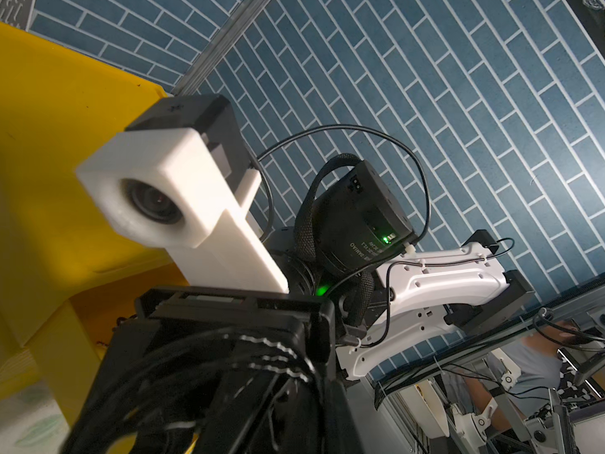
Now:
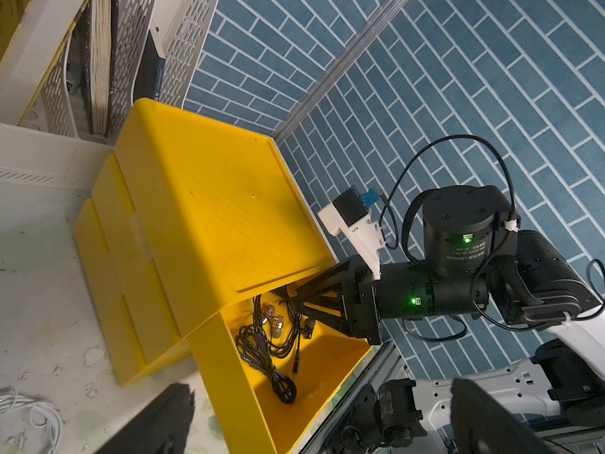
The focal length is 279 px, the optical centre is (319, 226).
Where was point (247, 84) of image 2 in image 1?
[129, 22]
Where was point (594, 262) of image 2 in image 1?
[482, 213]
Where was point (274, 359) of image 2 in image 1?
hidden
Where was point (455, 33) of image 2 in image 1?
out of view
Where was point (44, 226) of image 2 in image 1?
out of view
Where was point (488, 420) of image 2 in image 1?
on the gripper
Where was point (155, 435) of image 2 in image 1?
on the gripper
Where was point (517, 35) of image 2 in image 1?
out of view
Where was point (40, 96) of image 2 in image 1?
out of view
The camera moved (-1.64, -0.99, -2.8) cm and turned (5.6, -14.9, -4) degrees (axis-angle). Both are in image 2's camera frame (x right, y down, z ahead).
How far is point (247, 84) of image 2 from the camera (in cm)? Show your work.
Same point in image 1: (129, 22)
Lens distortion: small, but non-square pixels can throw off triangulation
Depth ≈ 74.7 cm
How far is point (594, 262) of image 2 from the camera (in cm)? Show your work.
Same point in image 1: (482, 213)
Lens distortion: small
Corrected for the turn = (482, 213) rotated by (-5.6, 14.9, 4) degrees = (600, 258)
Parallax in x = 600 - 594 = 6 px, too small to triangulate
Depth ≈ 57.9 cm
